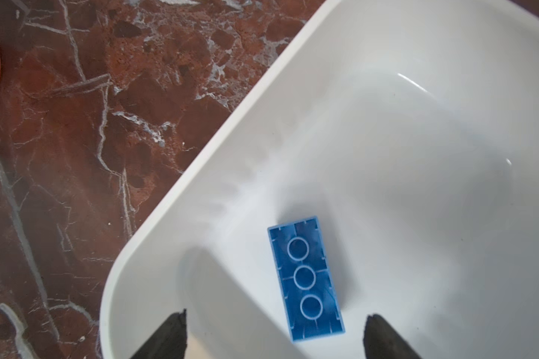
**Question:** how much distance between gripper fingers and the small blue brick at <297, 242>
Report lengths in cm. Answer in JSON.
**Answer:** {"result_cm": 6.3}

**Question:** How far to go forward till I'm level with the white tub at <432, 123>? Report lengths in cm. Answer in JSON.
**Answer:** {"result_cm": 10.5}

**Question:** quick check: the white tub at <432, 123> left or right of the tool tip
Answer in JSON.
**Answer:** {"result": "right"}

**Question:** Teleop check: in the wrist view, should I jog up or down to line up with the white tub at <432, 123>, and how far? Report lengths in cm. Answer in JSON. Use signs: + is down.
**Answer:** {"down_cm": -4.4}

